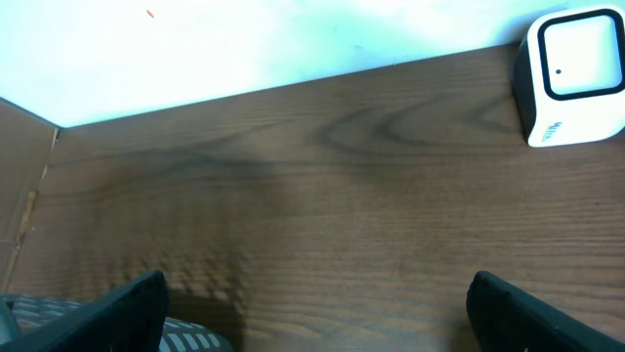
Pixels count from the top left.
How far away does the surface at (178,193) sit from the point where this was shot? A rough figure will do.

48 cm

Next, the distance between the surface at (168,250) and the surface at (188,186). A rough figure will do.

10 cm

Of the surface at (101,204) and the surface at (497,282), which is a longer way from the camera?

the surface at (101,204)

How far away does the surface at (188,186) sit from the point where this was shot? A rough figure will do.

48 cm

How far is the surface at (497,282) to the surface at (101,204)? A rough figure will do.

58 cm

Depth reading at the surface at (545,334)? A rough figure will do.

6 cm

